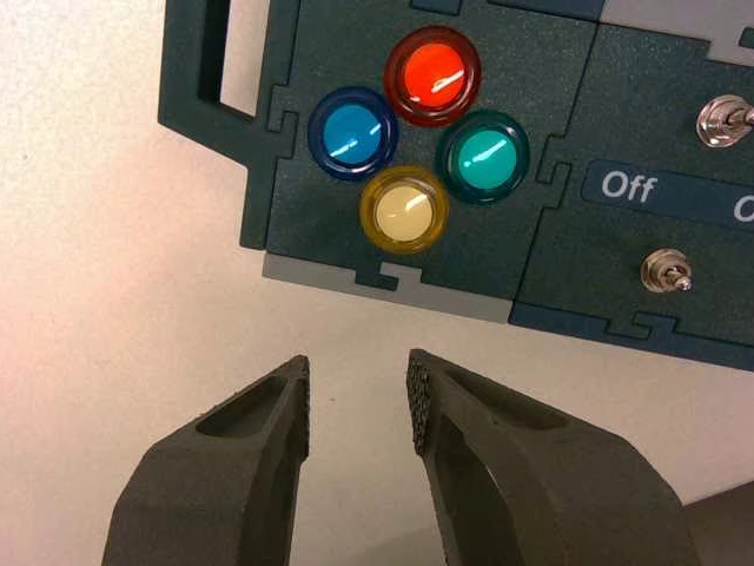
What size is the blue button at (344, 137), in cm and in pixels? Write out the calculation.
Actual size ~ 3.1 cm
Edge pixels: (312, 158), (389, 109)
Size in the image = sqrt((389 - 312)**2 + (158 - 109)**2) = 91 px
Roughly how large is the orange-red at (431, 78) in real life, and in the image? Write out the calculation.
Actual size ~ 3.2 cm
Edge pixels: (397, 113), (469, 40)
Size in the image = sqrt((469 - 397)**2 + (113 - 40)**2) = 103 px
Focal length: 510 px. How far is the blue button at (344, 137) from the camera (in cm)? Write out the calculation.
Distance = focal length * actual size / size in the image = 510 * 3.1 / 91 = 17.4 cm
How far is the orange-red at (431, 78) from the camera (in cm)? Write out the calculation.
Distance = focal length * actual size / size in the image = 510 * 3.2 / 103 = 15.8 cm
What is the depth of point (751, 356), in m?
0.19
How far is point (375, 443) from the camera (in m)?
0.32
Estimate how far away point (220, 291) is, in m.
0.30
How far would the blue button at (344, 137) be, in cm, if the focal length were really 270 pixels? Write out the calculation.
Distance = focal length * actual size / size in the image = 270 * 3.1 / 91 = 9.2 cm
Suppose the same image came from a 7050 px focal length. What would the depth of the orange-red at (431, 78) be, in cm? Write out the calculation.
Distance = focal length * actual size / size in the image = 7050 * 3.2 / 103 = 219.0 cm
